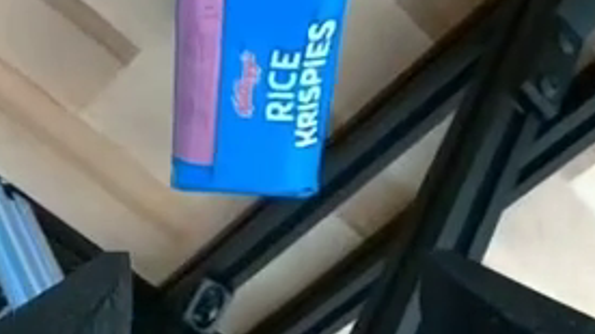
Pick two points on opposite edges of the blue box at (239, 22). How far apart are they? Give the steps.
Actual size ≈ 3.9 cm
Endpoints: (178, 18), (341, 31)
Size in the image = √((341 - 178)² + (31 - 18)²) = 164 px
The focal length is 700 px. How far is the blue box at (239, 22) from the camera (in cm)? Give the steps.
Distance = focal length · actual size / size in the image = 700 · 3.9 / 164 = 16.6 cm
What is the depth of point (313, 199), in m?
0.319
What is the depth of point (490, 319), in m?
0.082
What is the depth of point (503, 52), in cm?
25.3
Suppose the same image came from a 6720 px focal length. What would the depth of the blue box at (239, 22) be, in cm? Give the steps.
Distance = focal length · actual size / size in the image = 6720 · 3.9 / 164 = 159.8 cm
